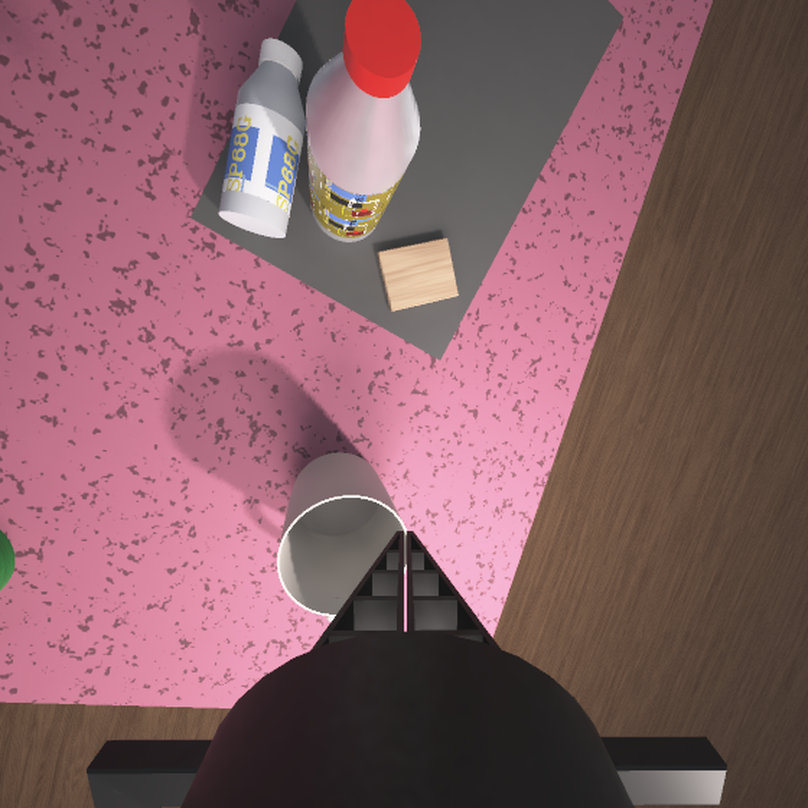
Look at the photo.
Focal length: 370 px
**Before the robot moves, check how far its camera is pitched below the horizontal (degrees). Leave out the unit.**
74

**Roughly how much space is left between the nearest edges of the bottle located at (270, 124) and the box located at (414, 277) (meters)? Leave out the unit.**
0.079

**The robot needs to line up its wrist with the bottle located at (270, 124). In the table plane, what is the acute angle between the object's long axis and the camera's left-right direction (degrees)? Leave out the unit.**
77

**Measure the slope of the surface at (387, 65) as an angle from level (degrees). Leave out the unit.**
0

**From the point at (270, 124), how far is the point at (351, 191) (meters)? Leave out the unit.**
0.106

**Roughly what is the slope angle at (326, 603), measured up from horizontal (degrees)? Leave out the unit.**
90

